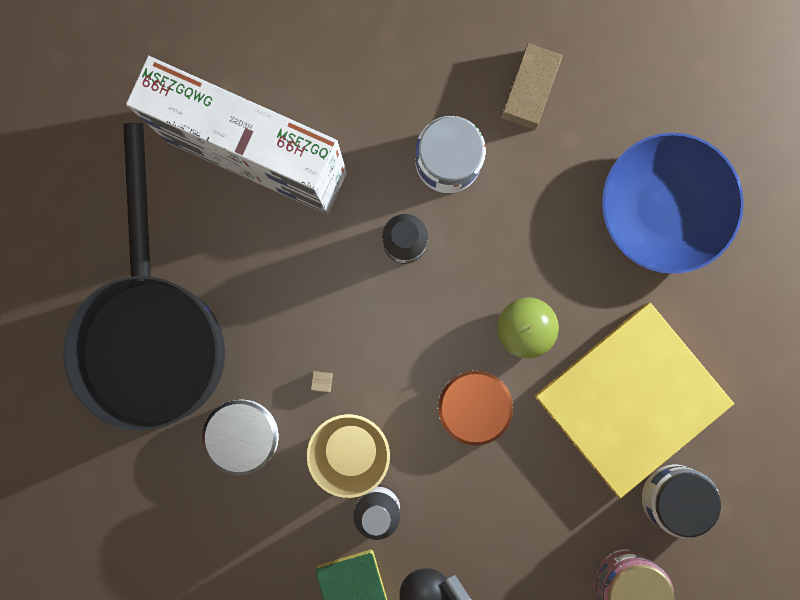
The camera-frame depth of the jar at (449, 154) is one hundred seventy-three centimetres.
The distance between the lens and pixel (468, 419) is one hundred eighty centimetres.
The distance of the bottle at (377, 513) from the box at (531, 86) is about fifty-one centimetres.
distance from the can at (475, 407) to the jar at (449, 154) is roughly twenty-nine centimetres
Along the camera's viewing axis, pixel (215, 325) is one hundred seventy-seven centimetres out.
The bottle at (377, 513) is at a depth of one hundred sixty-eight centimetres.
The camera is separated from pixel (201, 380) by one hundred eighty-three centimetres.
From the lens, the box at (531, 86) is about one hundred eighty centimetres away.
